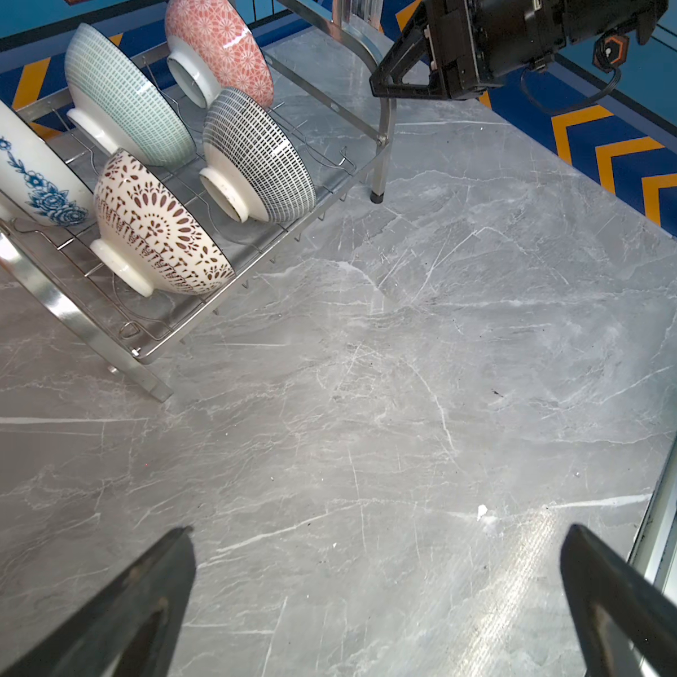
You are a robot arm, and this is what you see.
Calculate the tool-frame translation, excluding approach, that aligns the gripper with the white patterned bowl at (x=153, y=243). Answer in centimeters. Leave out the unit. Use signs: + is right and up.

-15.3, 2.3

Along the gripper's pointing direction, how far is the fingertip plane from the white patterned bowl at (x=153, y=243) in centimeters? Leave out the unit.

19.1

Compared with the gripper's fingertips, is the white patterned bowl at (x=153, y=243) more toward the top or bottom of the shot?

top

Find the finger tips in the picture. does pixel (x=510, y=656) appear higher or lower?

lower

